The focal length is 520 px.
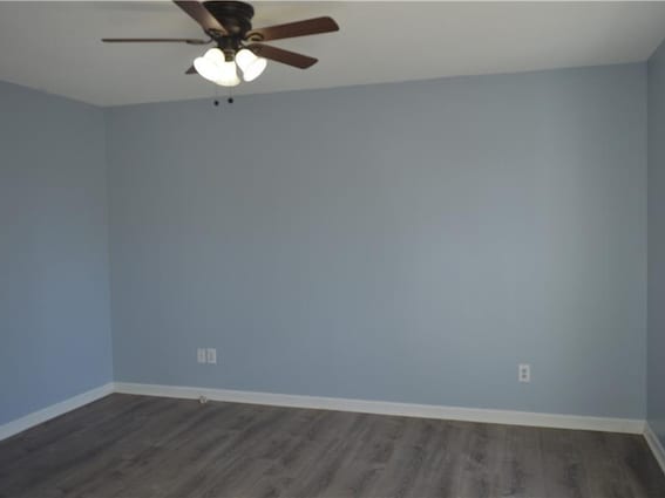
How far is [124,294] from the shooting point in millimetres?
4542

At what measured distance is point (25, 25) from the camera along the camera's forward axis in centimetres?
269

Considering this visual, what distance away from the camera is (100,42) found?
116 inches

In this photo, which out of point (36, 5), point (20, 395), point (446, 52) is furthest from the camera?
point (20, 395)

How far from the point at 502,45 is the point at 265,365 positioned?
2.86 meters

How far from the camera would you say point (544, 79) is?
136 inches

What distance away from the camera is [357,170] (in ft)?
12.7

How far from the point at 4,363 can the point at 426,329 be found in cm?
293

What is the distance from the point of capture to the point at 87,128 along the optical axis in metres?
4.35

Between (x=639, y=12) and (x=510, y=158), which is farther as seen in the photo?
(x=510, y=158)

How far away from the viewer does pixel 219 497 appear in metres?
2.72

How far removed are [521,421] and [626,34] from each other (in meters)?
2.52

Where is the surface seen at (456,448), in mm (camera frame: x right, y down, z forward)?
(780, 1250, 3223)

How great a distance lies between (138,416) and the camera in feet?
12.9

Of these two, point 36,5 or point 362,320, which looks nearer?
point 36,5

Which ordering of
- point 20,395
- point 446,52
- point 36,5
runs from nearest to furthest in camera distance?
point 36,5, point 446,52, point 20,395

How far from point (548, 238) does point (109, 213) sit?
3.58 meters

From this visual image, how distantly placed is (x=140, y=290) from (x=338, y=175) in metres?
2.01

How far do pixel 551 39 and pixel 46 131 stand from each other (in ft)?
11.7

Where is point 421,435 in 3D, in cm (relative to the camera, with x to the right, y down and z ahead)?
(60, 124, 344)

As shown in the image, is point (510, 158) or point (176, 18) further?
point (510, 158)

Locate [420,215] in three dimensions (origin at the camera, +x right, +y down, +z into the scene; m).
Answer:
(0.64, -0.25, 3.73)

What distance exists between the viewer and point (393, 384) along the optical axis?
12.6ft
